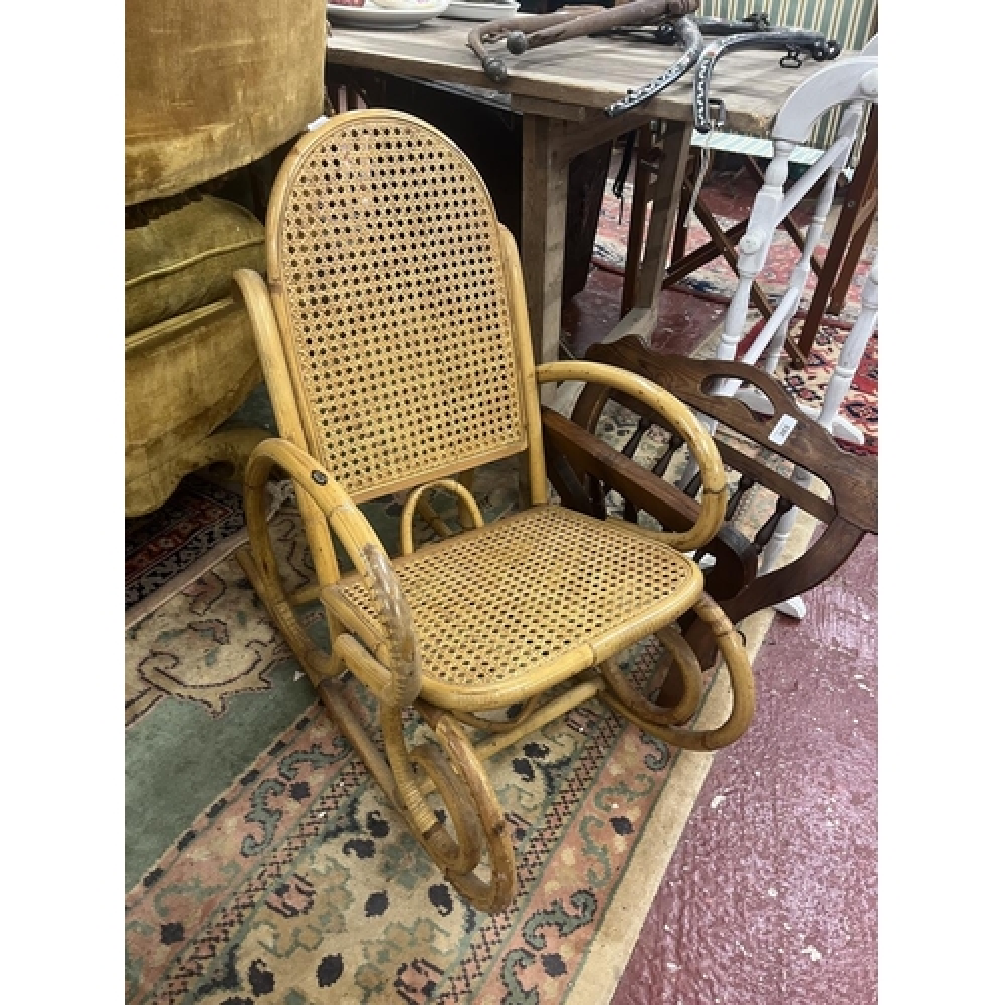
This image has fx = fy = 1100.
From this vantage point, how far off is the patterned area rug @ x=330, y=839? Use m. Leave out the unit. 1.42
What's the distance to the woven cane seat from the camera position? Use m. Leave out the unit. 1.33
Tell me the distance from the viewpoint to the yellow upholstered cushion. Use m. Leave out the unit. 1.60
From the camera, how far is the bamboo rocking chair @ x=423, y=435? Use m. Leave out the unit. 1.47
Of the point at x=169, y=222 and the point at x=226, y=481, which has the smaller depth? point at x=169, y=222
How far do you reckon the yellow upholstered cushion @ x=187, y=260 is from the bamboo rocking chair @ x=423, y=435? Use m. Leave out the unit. 0.46
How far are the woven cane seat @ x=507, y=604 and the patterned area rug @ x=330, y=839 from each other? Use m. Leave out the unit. 0.40
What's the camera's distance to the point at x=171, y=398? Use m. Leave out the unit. 1.64
